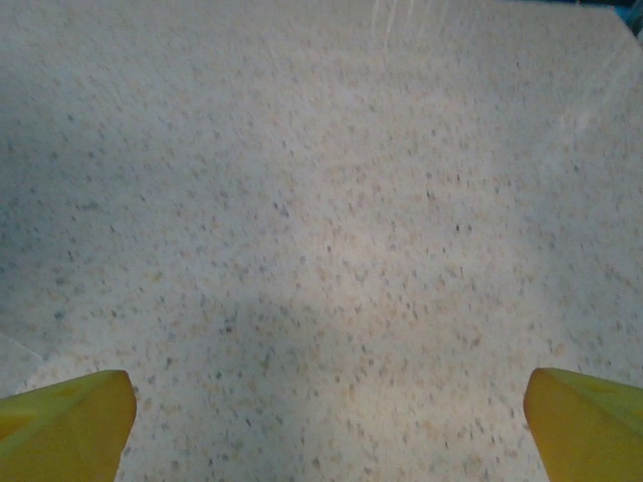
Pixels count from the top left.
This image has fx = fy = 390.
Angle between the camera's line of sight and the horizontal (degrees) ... 56
